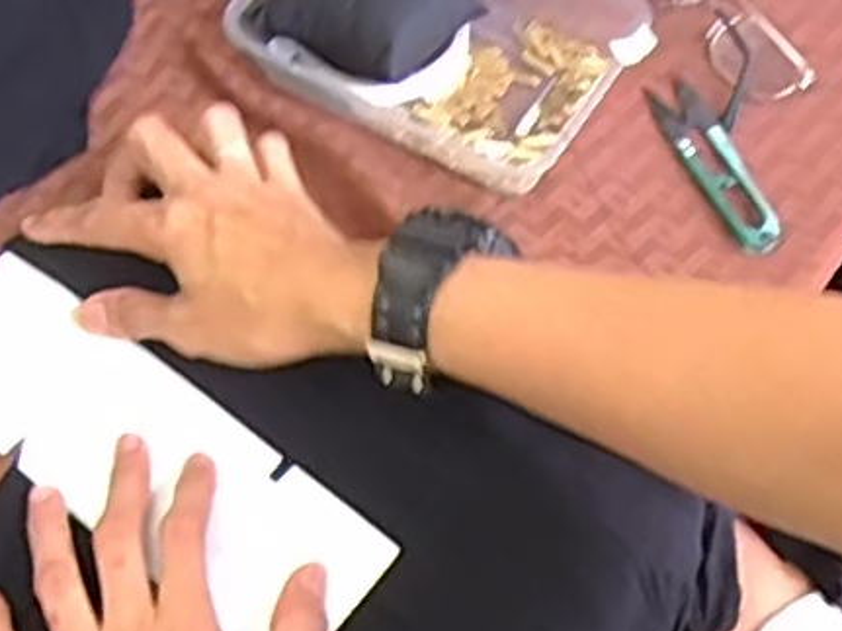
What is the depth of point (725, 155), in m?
0.530
